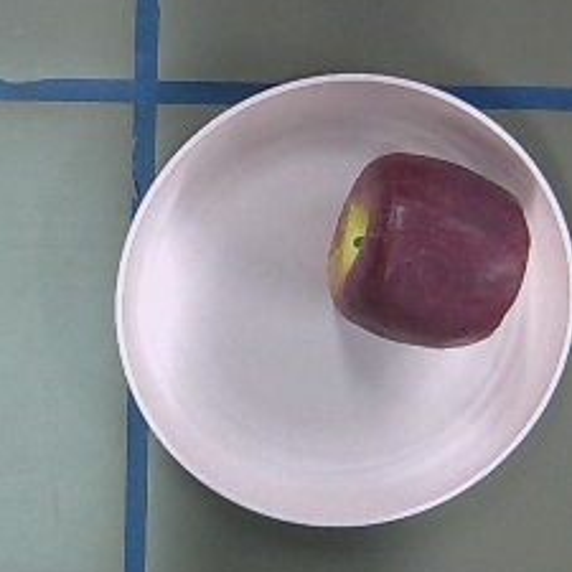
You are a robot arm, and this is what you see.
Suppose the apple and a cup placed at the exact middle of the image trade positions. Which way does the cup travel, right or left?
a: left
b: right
b
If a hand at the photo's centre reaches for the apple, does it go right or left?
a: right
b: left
a
